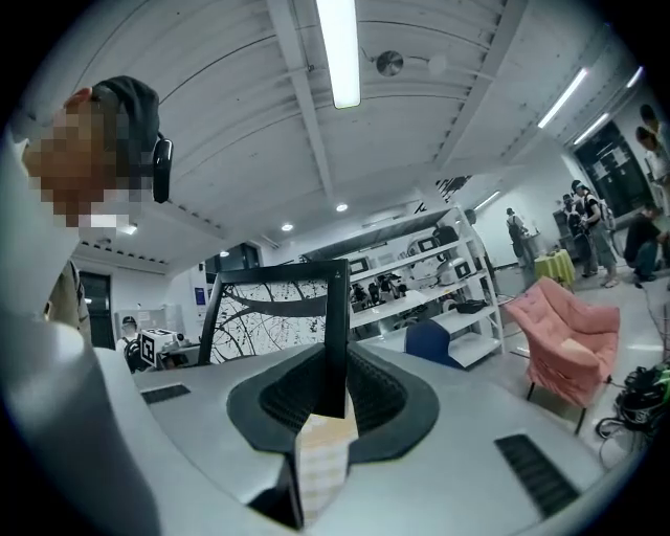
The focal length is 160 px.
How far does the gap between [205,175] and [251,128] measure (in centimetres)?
77.0

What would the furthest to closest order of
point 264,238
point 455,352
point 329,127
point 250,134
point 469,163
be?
1. point 264,238
2. point 469,163
3. point 455,352
4. point 329,127
5. point 250,134

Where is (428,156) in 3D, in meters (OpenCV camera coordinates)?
(1.472, -1.774, 2.052)

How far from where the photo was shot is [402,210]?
762.0cm

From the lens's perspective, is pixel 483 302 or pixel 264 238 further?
pixel 264 238

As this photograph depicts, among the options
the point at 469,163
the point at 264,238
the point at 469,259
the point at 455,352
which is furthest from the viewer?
the point at 264,238

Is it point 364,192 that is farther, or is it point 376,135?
point 364,192

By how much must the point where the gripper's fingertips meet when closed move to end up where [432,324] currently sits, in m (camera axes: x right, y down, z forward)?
(0.931, 0.520, 1.244)

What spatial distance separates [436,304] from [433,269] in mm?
1095

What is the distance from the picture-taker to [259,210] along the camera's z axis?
2.32 meters

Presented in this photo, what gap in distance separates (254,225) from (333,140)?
1758mm

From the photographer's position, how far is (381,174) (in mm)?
2281

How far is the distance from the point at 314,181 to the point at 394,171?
130.3cm

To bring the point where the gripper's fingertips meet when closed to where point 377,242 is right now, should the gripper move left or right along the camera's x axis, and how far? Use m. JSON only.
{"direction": "right", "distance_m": 0.559}

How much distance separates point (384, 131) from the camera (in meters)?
1.51

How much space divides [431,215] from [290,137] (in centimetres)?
176.6

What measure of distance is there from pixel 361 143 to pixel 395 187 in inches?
36.94

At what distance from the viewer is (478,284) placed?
5.812 ft

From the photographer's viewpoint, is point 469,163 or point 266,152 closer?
point 266,152

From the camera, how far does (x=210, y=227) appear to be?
2.07m

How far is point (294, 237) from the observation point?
27.476 feet

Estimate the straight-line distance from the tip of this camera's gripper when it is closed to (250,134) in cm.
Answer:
183.8

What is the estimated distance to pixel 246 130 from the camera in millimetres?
1060

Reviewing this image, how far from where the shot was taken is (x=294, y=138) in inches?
52.93

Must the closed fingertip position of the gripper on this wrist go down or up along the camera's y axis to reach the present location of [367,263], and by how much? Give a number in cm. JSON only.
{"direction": "up", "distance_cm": 7.5}

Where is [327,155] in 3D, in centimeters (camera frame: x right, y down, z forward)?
(-13.6, -135.6, 170.7)

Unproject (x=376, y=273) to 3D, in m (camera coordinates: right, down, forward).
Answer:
(0.375, 0.082, 1.518)
